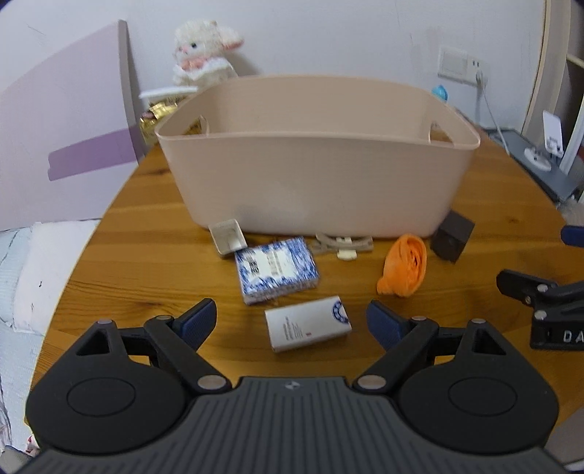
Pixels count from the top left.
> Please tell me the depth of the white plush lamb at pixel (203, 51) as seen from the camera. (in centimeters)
Around 43.0 cm.
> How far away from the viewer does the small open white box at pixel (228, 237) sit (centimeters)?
Somewhere near 21.7 cm.
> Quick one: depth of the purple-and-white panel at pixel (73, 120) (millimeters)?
498 mm from the camera.
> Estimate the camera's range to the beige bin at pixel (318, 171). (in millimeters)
Maybe 202 mm.
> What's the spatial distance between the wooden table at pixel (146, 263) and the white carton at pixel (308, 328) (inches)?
Around 7.2 in.
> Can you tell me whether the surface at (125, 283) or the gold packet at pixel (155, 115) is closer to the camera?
The surface at (125, 283), by the look of it.
